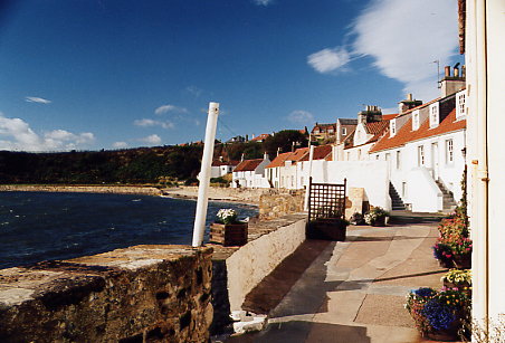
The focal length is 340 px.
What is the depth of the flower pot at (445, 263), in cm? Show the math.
Opposite edges: (436, 257), (454, 267)
Physical size ≈ 45.9 cm
Apparent size = √((454 - 436)² + (267 - 257)²) = 21 px
Depth = focal length · physical size / apparent size = 340 · 45.9 / 21 = 743.1 cm
